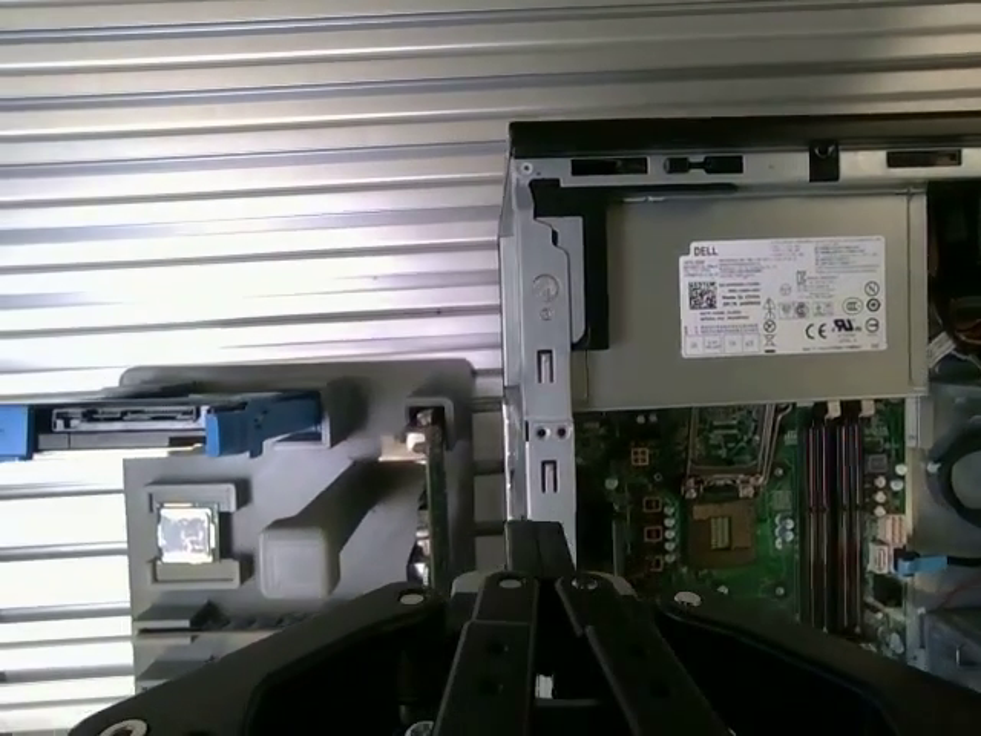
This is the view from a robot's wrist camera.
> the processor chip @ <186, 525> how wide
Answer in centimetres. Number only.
3.6
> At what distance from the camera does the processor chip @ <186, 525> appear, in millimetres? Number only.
361
